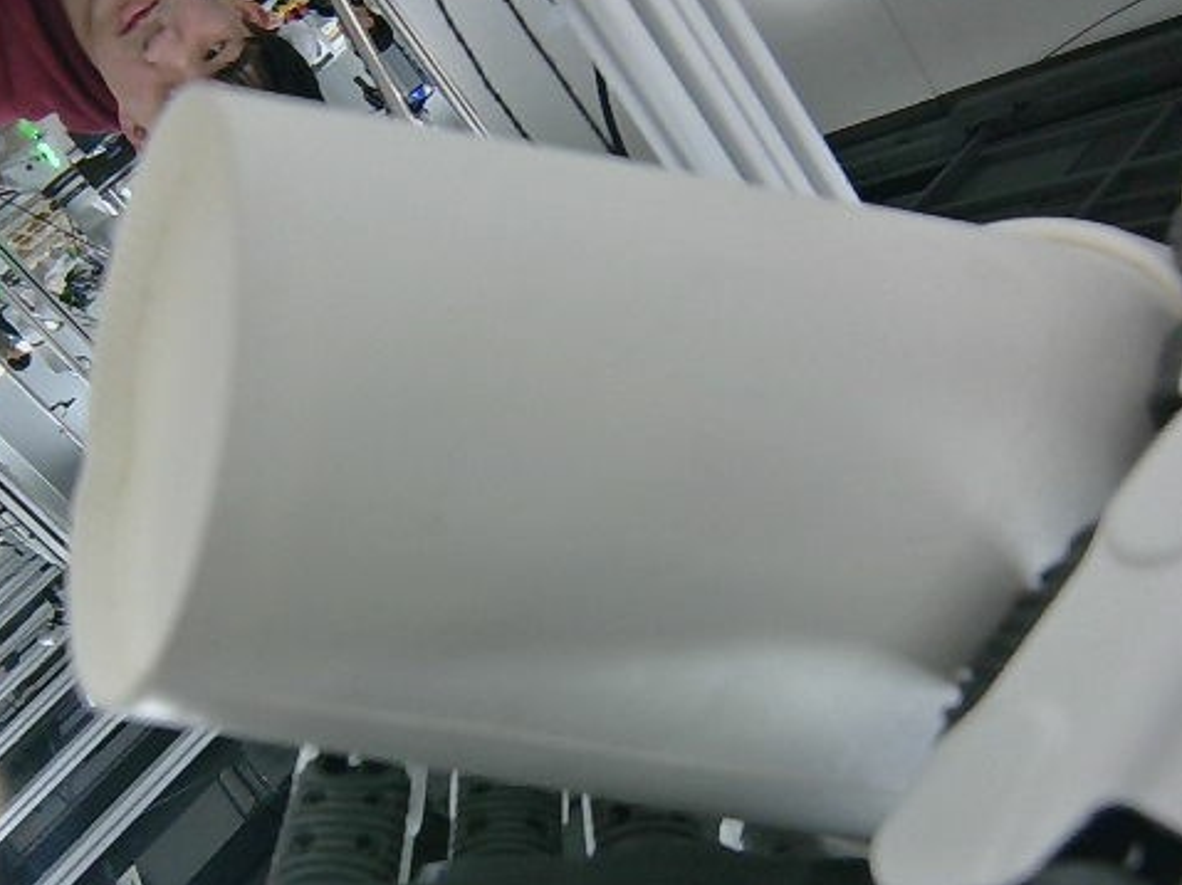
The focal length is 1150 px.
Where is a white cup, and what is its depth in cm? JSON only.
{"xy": [518, 463], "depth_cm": 10.9}
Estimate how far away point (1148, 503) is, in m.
0.096
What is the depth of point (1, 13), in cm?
118.1
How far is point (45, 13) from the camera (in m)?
1.198
